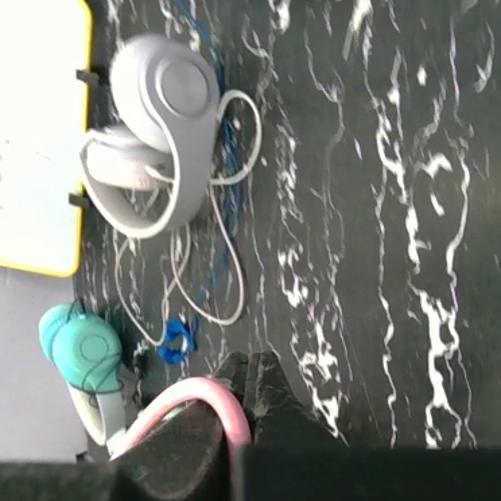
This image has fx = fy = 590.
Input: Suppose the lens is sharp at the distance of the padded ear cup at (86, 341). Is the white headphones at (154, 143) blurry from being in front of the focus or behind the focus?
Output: in front of the focus
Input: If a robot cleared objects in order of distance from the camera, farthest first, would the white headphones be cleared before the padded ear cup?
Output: no
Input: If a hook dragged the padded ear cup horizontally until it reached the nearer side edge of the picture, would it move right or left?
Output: left
